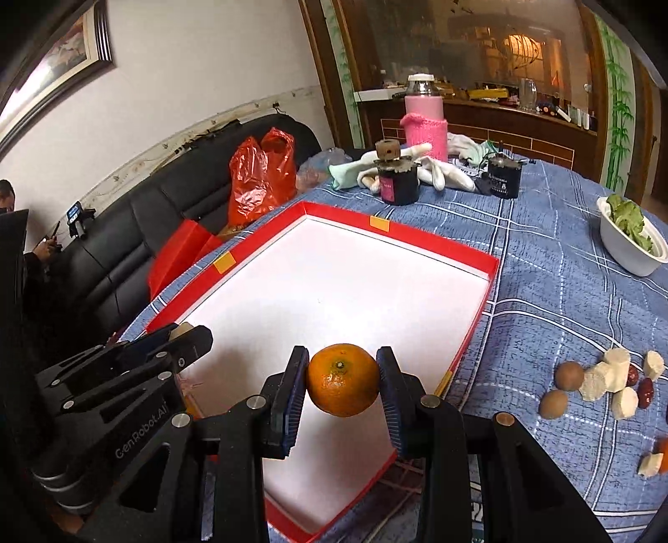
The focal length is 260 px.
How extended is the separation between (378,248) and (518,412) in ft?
0.690

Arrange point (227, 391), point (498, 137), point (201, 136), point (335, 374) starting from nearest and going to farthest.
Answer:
point (335, 374)
point (227, 391)
point (498, 137)
point (201, 136)

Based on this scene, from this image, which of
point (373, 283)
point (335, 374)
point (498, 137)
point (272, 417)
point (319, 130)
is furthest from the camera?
point (319, 130)

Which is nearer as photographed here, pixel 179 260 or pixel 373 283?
pixel 373 283

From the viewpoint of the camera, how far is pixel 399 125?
1083 mm

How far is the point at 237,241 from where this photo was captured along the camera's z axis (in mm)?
334

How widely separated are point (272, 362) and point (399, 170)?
0.916 ft

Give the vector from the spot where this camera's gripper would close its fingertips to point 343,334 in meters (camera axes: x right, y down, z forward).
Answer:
(0.001, 0.002, 0.077)

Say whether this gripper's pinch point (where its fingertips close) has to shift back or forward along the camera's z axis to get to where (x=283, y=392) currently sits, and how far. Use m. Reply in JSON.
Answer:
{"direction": "back", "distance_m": 0.048}

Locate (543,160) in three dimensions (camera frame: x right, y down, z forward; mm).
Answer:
(824, -515, 704)

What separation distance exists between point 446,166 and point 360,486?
387mm

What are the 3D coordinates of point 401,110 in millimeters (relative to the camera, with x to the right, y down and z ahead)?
(292, -857, 1004)

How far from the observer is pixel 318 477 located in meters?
0.130

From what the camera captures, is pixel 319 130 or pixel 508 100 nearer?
pixel 508 100

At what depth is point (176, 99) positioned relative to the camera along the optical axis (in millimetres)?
828

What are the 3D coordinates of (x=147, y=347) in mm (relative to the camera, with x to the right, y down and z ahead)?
(-126, 39, 130)

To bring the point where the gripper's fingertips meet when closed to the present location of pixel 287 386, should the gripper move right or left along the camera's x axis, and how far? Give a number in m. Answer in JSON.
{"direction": "left", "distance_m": 0.020}

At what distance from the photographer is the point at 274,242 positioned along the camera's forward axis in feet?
1.061

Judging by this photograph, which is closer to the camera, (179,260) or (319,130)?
(179,260)

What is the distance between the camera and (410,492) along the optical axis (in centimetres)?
11.2

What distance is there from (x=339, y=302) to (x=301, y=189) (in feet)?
2.696

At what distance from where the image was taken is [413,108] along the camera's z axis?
1.133 ft

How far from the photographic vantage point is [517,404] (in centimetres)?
12.7

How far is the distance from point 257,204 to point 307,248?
0.609 meters

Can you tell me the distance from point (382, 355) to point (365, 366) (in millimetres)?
11

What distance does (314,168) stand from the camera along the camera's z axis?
3.283ft

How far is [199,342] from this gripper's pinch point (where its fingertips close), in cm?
9.2
